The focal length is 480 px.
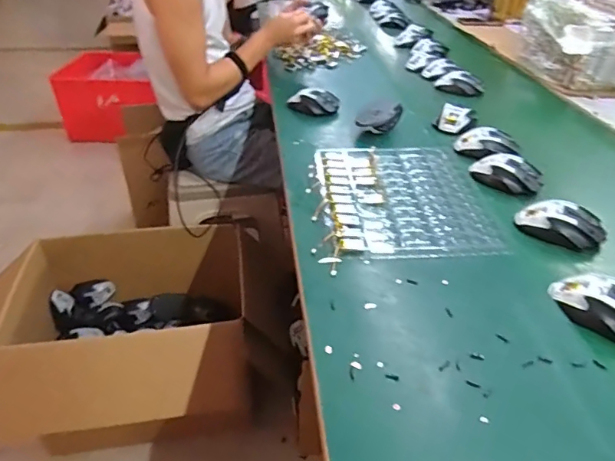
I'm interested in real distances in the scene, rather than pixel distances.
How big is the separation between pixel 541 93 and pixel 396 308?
3.363 ft

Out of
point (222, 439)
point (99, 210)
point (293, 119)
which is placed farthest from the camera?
point (99, 210)

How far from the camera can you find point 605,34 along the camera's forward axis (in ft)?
3.56

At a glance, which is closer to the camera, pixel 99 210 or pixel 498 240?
pixel 498 240

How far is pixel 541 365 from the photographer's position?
0.50m

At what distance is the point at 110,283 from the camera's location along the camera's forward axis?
137.1cm

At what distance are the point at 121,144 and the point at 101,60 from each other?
114.0 cm

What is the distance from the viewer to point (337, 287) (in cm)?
59.0

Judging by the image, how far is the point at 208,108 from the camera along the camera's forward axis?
121.4 centimetres

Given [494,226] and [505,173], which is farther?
[505,173]

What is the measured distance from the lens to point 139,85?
2520 mm

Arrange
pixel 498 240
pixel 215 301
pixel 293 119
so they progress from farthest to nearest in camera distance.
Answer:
pixel 215 301 → pixel 293 119 → pixel 498 240

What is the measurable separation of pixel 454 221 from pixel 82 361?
2.597ft

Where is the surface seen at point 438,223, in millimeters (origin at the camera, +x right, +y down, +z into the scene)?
(189, -9, 697)

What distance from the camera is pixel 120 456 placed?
45.96 inches

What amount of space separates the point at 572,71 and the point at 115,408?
1304mm

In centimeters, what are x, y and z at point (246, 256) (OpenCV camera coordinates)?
(-16.5, 7.2, 130.3)

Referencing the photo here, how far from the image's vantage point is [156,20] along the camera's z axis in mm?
1068

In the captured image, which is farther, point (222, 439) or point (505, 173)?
point (222, 439)

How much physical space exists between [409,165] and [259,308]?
621 mm

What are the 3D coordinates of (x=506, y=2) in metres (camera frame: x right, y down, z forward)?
(0.712, -0.816, 1.723)

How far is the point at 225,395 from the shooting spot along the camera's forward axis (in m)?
1.04

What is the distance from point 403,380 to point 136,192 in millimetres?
1421
